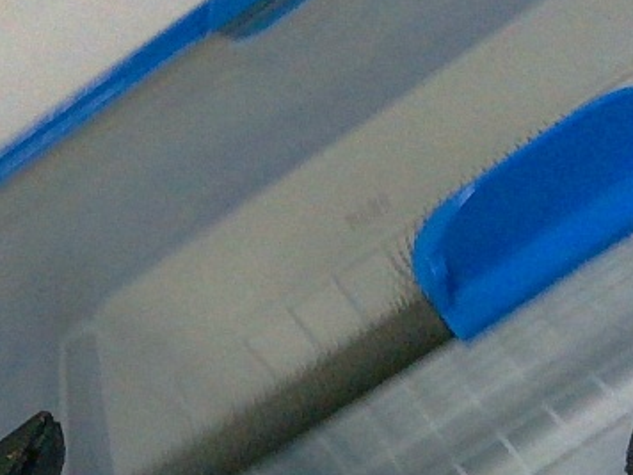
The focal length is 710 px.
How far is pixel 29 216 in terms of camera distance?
41.2cm

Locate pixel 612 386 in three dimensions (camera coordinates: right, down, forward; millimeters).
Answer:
(203, 103, 490)

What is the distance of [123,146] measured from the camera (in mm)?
432

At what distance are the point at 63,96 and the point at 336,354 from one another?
1.216ft

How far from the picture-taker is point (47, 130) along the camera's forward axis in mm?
465

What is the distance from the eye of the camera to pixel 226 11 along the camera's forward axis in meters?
0.43

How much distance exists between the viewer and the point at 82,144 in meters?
0.45

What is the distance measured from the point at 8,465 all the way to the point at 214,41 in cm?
40.6

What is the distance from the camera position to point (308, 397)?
0.628 feet

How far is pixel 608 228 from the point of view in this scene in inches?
7.09

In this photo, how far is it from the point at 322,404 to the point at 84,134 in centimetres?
32.3

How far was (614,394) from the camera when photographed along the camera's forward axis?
48.4 cm

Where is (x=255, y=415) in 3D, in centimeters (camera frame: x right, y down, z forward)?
(-1.7, 5.0, 19.5)

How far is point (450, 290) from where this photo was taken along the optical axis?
183 millimetres

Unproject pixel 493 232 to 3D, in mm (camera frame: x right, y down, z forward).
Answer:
(44, -1, 180)
